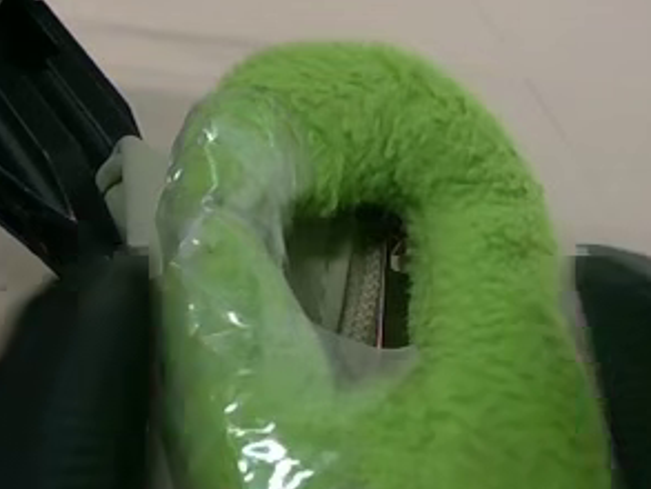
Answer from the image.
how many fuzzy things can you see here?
just one

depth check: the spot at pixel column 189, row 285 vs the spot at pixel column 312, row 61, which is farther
the spot at pixel column 312, row 61

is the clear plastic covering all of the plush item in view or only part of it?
only part, mostly the left side

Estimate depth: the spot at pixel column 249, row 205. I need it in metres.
~0.093 meters

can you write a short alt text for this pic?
a fluffy bright green object with a gap in its middle, partly covered in clear shiny plastic, seen up close between dark gripper fingers.

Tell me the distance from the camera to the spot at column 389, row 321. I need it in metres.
~0.103 meters

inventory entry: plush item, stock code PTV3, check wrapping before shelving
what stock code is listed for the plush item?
the stock code listed is PTV3.

